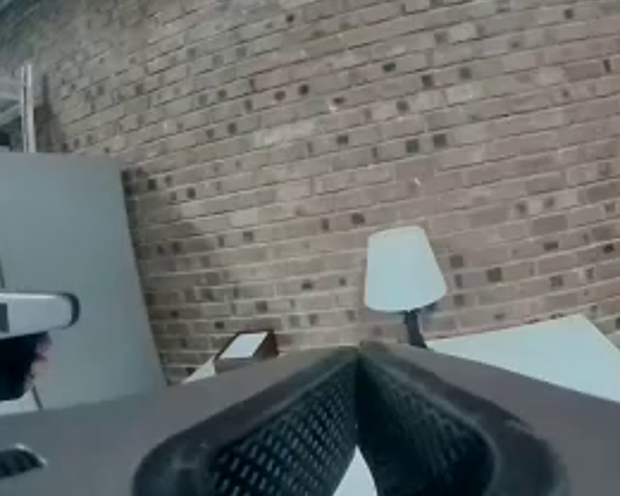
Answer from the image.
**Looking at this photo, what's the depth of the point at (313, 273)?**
44.7 inches

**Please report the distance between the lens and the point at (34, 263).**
36.7 inches

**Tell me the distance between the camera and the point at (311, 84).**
39.7 inches

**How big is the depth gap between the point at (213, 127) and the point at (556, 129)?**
12.7 inches

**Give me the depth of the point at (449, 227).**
38.5 inches

